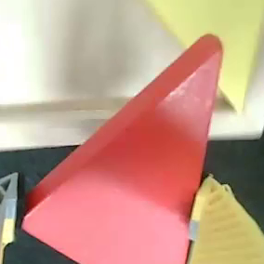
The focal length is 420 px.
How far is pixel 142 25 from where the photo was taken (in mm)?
150

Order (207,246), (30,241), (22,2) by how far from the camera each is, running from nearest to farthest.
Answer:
(207,246)
(22,2)
(30,241)

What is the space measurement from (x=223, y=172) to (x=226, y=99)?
3.5 cm

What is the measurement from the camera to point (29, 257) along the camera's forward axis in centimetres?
18.7

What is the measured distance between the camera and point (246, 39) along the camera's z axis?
0.162 meters

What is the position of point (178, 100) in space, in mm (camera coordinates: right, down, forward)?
(12, -8, 113)

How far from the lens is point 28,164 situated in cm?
16.6

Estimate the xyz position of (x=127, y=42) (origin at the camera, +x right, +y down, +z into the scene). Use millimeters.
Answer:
(-1, -32, 151)

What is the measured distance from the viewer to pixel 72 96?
15.6cm

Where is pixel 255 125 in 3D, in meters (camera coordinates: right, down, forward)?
(0.049, -0.003, 0.179)

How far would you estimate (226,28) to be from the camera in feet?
0.519

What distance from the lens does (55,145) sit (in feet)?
0.529

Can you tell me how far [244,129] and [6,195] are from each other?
0.105 meters

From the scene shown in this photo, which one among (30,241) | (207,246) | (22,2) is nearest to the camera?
(207,246)

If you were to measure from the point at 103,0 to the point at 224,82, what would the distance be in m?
0.057

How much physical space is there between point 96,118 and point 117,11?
40mm

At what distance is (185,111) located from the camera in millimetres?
115

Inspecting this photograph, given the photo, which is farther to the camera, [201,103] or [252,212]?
[252,212]

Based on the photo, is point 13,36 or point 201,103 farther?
point 13,36

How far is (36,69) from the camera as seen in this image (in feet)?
0.487

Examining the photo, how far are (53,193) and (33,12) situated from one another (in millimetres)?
63

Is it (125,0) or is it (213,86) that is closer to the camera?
(213,86)
